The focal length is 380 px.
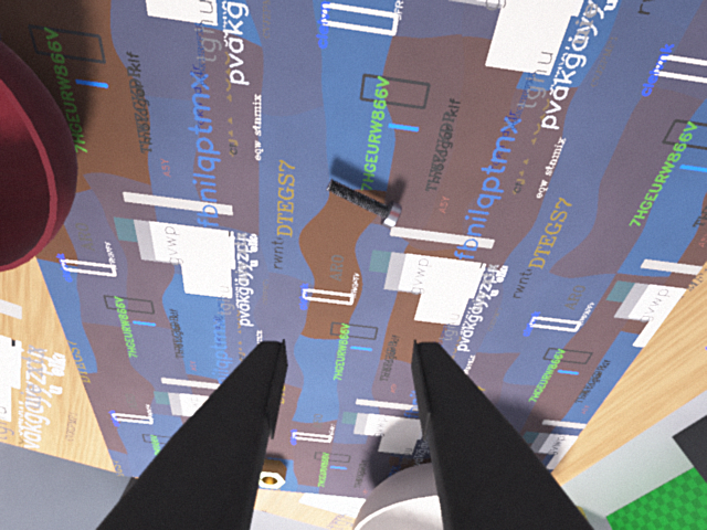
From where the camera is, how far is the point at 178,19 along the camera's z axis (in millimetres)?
177

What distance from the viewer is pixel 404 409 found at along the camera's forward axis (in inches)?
12.65

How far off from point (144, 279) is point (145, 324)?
41 millimetres

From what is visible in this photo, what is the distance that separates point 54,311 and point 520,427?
0.387m

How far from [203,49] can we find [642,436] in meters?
2.123

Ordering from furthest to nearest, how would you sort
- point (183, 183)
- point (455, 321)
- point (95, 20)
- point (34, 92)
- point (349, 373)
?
1. point (349, 373)
2. point (455, 321)
3. point (183, 183)
4. point (95, 20)
5. point (34, 92)

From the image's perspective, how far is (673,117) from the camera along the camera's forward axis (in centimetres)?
19.4

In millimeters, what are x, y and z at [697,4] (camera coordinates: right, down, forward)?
(154, -117, 169)

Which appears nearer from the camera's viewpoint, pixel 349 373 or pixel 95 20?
pixel 95 20

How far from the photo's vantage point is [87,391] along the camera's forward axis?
1.054ft

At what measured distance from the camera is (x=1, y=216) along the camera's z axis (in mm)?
213

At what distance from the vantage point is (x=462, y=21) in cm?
17.5

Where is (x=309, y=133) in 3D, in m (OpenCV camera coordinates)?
(-0.024, -0.071, 0.203)

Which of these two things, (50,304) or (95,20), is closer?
(95,20)

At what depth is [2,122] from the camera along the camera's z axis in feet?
0.659

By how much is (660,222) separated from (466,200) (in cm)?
11.7

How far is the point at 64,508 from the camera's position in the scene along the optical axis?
2.104 m
